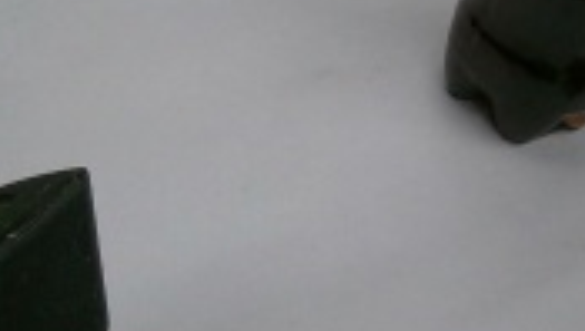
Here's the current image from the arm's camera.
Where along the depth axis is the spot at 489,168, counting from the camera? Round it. The depth is 24 centimeters.
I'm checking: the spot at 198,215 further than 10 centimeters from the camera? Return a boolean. true
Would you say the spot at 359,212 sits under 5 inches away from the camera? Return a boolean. false
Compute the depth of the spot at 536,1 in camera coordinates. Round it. The depth is 21 centimeters.
